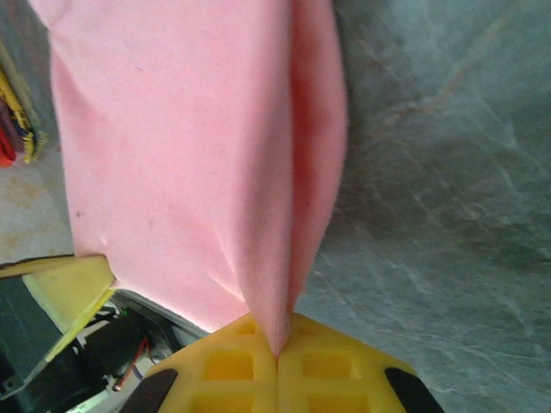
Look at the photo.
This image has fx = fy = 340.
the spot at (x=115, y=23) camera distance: 14.9 centimeters.
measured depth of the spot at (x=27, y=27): 28.5 centimeters.
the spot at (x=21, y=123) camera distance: 44.3 centimeters.
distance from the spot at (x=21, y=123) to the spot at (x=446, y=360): 54.2 centimeters.
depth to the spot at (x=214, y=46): 11.3 centimeters.
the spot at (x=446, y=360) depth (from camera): 10.9 centimeters.
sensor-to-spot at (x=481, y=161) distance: 7.8 centimeters.
